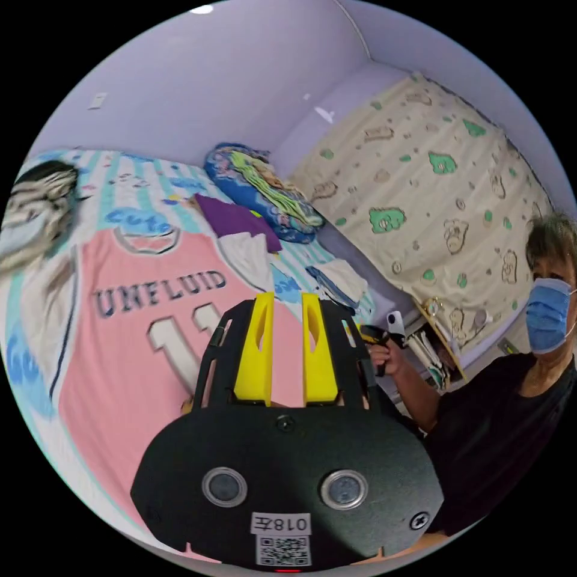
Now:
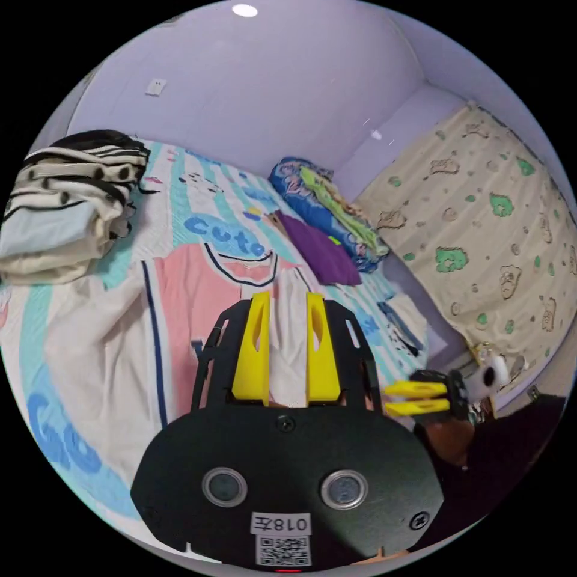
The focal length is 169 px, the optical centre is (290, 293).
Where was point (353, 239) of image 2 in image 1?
[276, 210]
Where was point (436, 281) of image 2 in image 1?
[372, 242]
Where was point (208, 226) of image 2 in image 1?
[124, 216]
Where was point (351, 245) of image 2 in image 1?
[273, 216]
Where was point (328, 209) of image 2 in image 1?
[254, 186]
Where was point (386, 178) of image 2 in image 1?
[318, 152]
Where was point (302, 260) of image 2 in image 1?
[211, 233]
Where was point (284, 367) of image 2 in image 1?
[161, 309]
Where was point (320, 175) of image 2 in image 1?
[253, 156]
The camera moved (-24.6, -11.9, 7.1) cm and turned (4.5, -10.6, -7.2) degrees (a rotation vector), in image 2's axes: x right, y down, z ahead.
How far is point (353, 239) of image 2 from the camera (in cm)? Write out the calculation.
In image 1: (276, 210)
Lens distortion: too large to triangulate
Depth: about 103.3 cm
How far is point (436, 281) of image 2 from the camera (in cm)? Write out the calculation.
In image 1: (372, 242)
Lens distortion: too large to triangulate
Depth: about 109.8 cm
